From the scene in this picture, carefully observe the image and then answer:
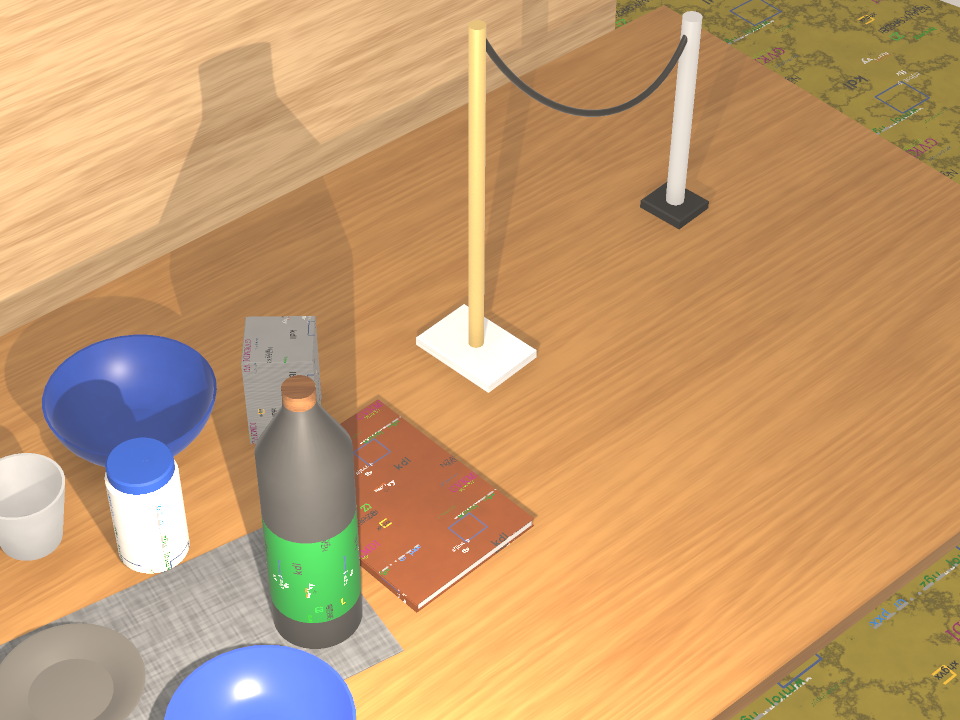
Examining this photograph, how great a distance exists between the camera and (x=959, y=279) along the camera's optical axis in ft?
7.332

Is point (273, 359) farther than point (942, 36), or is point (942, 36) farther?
point (942, 36)

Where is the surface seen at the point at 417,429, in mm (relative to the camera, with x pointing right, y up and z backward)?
(-67, -74, -2037)

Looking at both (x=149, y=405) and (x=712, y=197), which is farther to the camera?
(x=712, y=197)

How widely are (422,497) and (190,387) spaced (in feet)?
0.959

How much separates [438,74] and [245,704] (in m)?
1.077

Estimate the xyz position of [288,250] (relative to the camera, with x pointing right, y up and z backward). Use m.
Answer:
(-0.228, 0.130, -2.267)

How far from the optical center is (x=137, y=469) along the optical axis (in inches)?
71.95

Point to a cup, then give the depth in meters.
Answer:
(30, 495), 1.946 meters

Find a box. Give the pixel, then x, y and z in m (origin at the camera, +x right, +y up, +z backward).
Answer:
(275, 362), at (-0.210, -0.003, -1.955)

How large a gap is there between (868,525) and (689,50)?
579 mm

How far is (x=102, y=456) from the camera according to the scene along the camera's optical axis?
1.939 m

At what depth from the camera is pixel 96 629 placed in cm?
183.1

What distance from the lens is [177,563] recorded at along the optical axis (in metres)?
1.905

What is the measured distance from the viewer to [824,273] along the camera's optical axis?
2.242 m

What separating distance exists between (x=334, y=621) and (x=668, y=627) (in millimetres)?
326

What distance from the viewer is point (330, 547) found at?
1.743 m

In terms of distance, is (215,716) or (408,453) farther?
(408,453)

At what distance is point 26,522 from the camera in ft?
6.111
